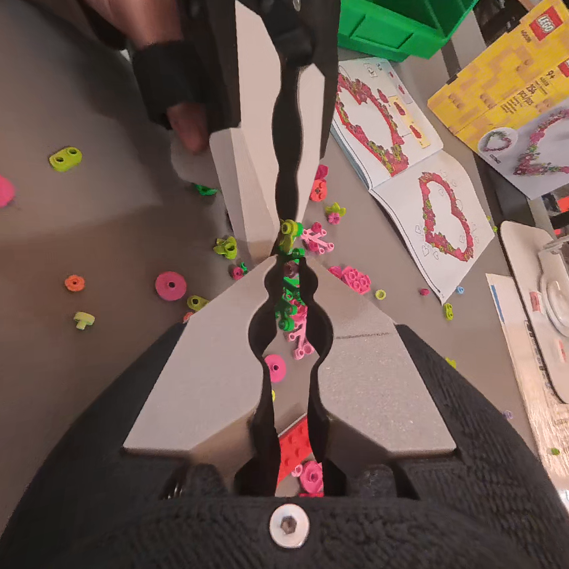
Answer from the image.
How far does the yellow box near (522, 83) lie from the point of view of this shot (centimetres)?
36.6 cm
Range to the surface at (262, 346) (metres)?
0.107 m
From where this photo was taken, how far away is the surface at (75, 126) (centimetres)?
18.4 cm
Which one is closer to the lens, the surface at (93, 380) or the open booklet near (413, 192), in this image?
the surface at (93, 380)
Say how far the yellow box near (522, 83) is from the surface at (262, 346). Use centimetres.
44.2 cm
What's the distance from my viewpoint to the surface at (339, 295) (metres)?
0.108 m
